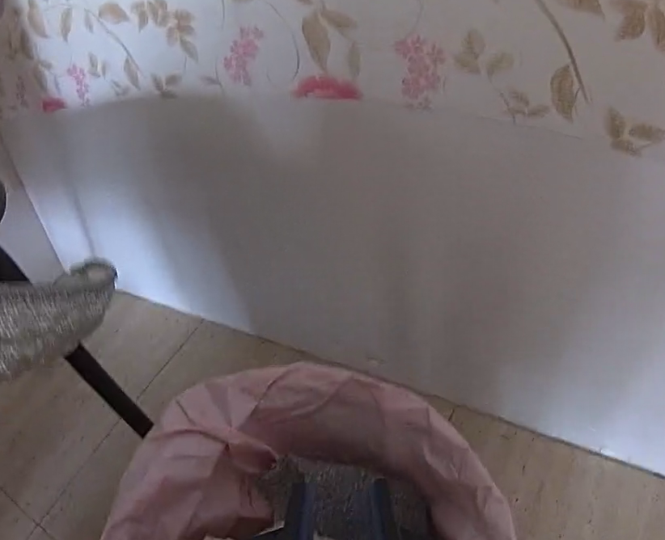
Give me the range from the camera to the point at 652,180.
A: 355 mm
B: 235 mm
A

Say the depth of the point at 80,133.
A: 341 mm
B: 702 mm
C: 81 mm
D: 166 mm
B

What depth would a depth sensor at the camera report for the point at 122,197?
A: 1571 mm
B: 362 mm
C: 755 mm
C

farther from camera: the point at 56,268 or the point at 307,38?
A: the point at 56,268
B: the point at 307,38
A

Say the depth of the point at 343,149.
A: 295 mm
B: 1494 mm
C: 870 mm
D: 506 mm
D

